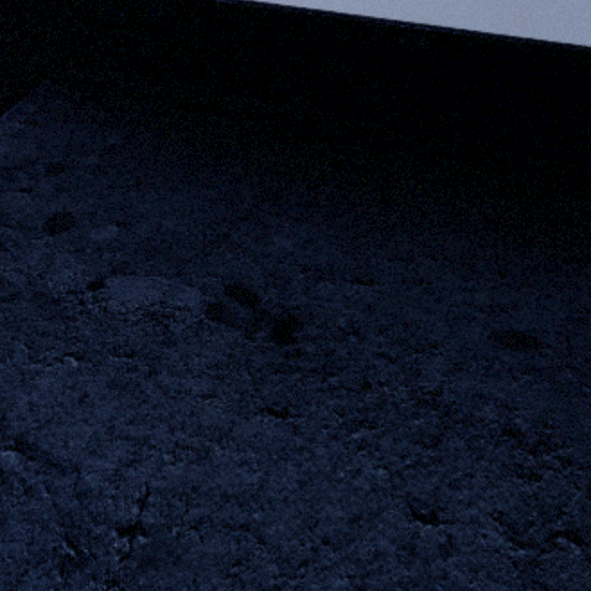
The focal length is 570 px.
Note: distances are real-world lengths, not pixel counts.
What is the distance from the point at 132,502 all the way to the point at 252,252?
1182 mm

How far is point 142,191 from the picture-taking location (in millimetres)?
2848

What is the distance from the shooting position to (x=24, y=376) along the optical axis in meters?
2.13

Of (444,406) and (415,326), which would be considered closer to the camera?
(444,406)

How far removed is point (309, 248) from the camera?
2602 mm

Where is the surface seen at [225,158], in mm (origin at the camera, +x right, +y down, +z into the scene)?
(-383, -735, 3029)

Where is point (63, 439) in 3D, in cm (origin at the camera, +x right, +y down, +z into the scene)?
(-82, 50, 197)

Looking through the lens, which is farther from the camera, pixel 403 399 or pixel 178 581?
pixel 403 399

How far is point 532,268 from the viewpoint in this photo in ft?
8.36

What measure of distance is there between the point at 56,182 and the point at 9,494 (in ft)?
5.44

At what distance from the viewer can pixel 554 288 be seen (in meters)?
2.48

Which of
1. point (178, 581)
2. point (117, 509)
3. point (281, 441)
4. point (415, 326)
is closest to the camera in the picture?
point (178, 581)

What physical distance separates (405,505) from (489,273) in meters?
1.10

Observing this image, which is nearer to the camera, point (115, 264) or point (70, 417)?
point (70, 417)

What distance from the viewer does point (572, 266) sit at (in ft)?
8.40

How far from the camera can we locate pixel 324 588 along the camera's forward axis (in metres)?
1.71

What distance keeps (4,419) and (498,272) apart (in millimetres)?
2054

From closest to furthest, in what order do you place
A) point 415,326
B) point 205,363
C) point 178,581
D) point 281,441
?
point 178,581 → point 281,441 → point 205,363 → point 415,326

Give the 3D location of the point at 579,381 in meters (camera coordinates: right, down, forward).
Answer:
(1.01, 0.31, 2.19)

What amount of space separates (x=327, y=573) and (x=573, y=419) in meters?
1.01

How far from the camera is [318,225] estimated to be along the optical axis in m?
2.70

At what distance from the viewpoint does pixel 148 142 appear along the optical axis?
10.2 ft

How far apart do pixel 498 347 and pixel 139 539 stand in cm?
146
